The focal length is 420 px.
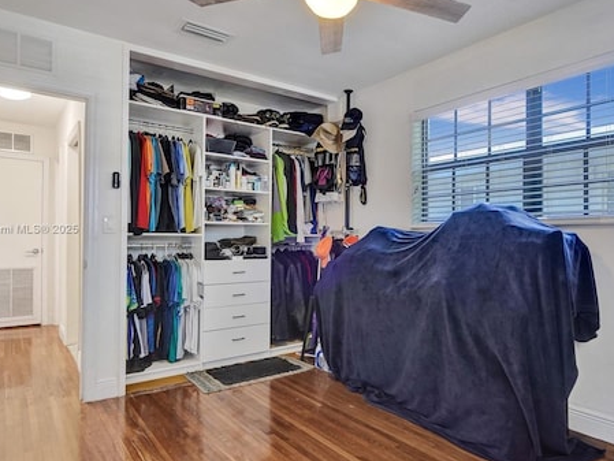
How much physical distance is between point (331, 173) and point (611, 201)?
8.10 feet

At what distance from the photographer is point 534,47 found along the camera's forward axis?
2654mm

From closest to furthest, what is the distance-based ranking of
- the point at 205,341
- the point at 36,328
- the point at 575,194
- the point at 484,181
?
the point at 575,194, the point at 484,181, the point at 205,341, the point at 36,328

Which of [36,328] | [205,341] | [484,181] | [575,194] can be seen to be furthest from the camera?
[36,328]

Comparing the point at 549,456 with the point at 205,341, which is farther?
the point at 205,341

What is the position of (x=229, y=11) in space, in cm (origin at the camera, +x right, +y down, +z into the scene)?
(-47, -136, 268)

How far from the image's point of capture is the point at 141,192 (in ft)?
10.9

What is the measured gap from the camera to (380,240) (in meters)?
2.93

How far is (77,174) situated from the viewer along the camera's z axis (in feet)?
14.5

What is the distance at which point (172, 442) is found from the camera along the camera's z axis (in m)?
2.38

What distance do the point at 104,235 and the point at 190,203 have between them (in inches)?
28.6

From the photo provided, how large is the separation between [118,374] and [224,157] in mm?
1880

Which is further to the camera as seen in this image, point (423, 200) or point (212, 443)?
point (423, 200)

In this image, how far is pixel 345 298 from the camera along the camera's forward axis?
9.70 ft

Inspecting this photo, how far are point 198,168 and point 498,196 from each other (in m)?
2.37

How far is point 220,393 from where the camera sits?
3101 millimetres

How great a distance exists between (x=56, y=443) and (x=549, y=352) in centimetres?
259

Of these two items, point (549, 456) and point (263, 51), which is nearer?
point (549, 456)

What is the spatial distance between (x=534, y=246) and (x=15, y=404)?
338cm

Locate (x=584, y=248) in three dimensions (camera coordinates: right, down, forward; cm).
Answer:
(142, 9, 206)

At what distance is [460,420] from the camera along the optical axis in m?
2.20

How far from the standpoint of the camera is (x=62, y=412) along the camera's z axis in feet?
9.35

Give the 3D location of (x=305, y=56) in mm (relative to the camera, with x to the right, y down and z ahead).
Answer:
(-1, -1368, 3355)
